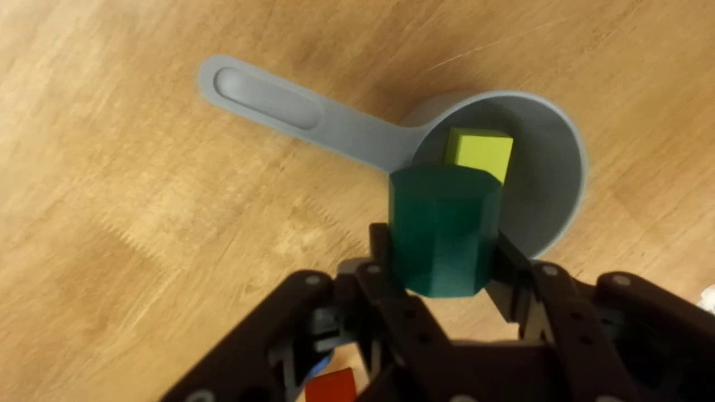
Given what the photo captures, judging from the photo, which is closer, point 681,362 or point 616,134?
point 681,362

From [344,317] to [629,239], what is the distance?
23.9 centimetres

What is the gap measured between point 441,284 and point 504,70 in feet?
0.453

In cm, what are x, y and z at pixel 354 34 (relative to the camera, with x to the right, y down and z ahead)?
(-0.2, -8.4, 20.3)

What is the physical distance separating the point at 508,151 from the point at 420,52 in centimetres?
6.9

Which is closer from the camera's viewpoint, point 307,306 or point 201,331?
point 307,306

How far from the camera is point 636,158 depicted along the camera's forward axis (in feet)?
0.823

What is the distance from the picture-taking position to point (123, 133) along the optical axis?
0.203 meters

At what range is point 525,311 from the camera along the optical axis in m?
0.125

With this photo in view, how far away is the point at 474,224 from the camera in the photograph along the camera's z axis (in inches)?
5.27

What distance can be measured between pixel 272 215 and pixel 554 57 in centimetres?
17.7

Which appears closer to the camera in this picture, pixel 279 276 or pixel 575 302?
pixel 575 302

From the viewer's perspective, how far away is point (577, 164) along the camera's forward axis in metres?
0.180

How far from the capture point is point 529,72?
223 mm

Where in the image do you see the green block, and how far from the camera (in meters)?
(445, 231), 0.133 meters

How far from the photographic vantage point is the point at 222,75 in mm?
149

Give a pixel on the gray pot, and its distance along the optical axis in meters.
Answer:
(577,162), 0.179 meters

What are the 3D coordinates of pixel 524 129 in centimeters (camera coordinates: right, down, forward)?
(8.4, -3.8, 20.9)

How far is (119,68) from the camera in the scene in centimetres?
19.3
